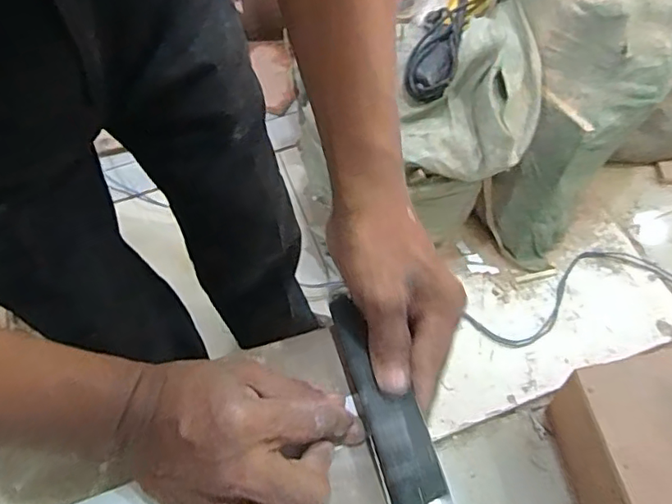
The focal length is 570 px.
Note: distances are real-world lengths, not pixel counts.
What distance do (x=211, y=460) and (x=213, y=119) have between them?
337mm

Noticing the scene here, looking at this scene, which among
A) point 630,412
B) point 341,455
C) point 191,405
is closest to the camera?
point 191,405

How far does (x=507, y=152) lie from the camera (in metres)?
0.901

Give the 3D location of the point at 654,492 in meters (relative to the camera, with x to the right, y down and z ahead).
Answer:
(0.394, 0.297, 0.715)

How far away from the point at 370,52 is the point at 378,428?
0.220 meters

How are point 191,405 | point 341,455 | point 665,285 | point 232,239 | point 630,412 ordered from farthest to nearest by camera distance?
point 665,285, point 630,412, point 232,239, point 341,455, point 191,405

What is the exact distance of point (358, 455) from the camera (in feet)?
1.145

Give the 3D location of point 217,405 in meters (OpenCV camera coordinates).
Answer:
(-0.064, 0.082, 0.304)

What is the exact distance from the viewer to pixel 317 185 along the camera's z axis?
1047 millimetres

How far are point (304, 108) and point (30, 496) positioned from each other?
815mm

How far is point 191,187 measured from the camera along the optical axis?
0.631m

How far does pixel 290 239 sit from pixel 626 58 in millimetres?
587

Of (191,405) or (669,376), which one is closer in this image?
(191,405)

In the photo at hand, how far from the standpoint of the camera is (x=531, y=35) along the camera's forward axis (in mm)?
941

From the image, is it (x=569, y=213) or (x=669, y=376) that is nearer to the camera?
(x=669, y=376)

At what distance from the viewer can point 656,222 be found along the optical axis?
1175mm

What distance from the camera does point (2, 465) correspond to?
14.39 inches

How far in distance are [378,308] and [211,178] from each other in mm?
334

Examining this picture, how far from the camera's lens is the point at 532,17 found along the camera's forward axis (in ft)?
3.082

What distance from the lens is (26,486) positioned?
1.177 ft

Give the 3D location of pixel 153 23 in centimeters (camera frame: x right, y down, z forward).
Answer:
(-15.1, -19.0, 46.4)

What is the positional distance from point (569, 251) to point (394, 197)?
89.8cm
